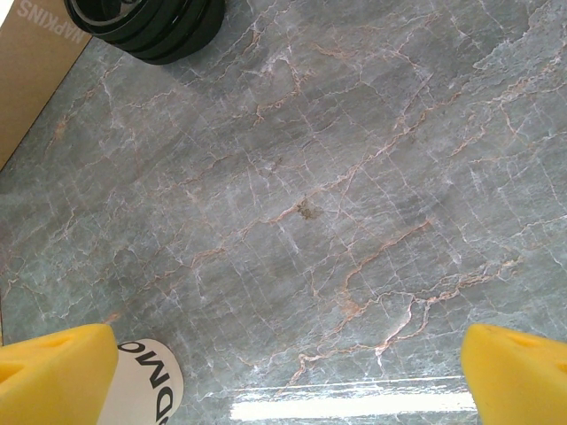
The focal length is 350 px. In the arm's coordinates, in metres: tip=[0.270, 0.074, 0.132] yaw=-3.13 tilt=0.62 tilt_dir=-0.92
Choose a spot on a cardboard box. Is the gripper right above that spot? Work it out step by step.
Cardboard box: at (42, 43)
Going straight down, the gripper lands at: (367, 276)
Gap right in the picture ≈ -0.239 m
Gap up in the picture ≈ 0.171 m
Picture right, in the arm's axes = (cos(yaw), sin(yaw)) = (cos(-3.13), sin(-3.13)) = (-1.000, -0.012)
Picture up, in the arm's axes = (-sin(yaw), cos(yaw)) = (0.012, -1.000)
Move = gap right × picture right + gap up × picture up = -0.239 × (-1.000, -0.012) + 0.171 × (0.012, -1.000) = (0.241, -0.168) m
Goal = tip + move = (0.270, 0.074) + (0.241, -0.168) = (0.511, -0.094) m
Distance to move = √(0.241² + (-0.168)²) = 0.294 m
Lined up (within 0.02 m)? 0.294 ≥ 0.02, so no
